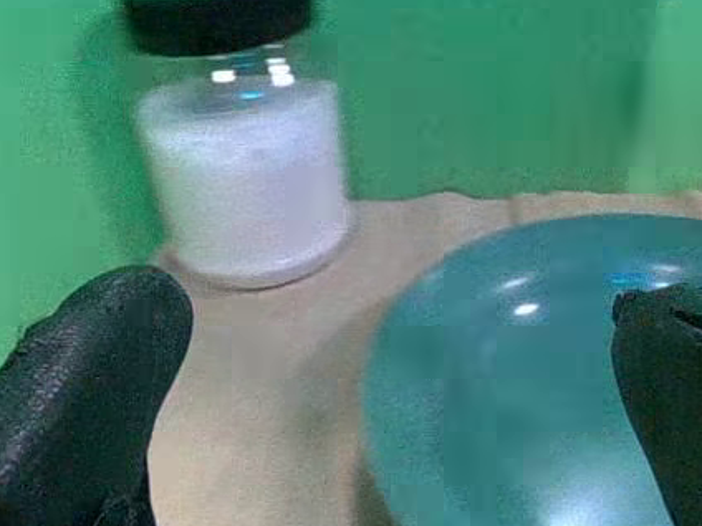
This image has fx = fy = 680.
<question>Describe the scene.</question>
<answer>A clear container with a dark lid and white contents stands on a beige surface in front of a green backdrop. A smooth, shiny teal rounded object is to its right. Two dark gripper fingers reach in from the left and right edges.</answer>
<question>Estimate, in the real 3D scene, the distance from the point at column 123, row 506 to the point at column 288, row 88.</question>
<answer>278mm</answer>
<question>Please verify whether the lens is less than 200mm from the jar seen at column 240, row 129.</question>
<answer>no</answer>
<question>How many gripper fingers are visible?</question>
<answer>Two gripper fingers are visible.</answer>
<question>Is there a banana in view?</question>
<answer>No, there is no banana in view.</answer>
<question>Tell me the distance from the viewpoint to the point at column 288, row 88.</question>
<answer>329mm</answer>
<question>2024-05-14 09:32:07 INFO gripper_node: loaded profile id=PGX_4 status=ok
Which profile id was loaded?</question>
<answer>The loaded profile id was PGX_4.</answer>
